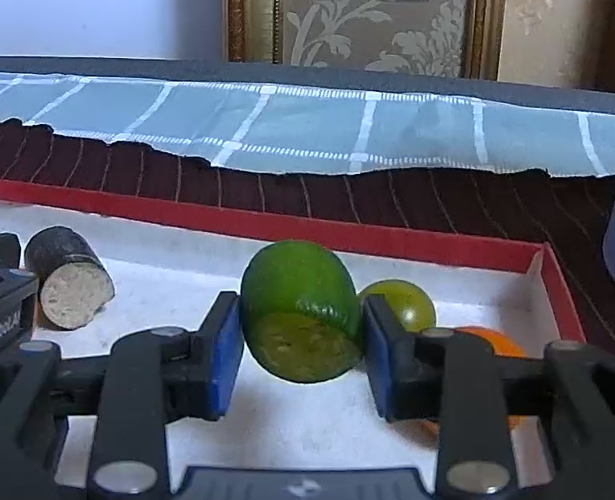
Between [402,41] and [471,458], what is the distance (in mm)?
849

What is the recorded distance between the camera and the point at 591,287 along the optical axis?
0.285m

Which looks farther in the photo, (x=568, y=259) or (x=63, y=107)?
(x=63, y=107)

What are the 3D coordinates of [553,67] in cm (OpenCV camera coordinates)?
(42.7, -30.4, 94.2)

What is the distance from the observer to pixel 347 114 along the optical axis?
0.472 meters

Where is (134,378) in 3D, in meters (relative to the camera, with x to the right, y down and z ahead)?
(-0.025, 0.019, 0.085)

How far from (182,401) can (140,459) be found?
0.034m

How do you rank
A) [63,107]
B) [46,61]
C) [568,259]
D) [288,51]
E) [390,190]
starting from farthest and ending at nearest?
[288,51] > [46,61] > [63,107] > [390,190] > [568,259]

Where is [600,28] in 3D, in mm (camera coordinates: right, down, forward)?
(519, -372, 915)

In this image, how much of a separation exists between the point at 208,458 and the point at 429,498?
149mm

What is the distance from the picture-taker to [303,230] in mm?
271

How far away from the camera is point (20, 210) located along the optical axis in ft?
0.943

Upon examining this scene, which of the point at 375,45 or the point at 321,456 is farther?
the point at 375,45

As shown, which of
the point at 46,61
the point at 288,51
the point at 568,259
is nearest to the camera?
the point at 568,259

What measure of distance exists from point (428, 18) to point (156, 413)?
85.4cm

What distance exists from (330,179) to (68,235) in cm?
17.2

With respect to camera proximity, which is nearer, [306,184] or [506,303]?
[506,303]

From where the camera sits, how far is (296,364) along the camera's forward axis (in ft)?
0.456

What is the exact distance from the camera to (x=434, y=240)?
26.2 cm

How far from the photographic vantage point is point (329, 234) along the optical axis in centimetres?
26.9

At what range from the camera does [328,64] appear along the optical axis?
2.759 feet

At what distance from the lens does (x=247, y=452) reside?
0.650ft

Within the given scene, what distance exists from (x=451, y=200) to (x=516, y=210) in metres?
0.040
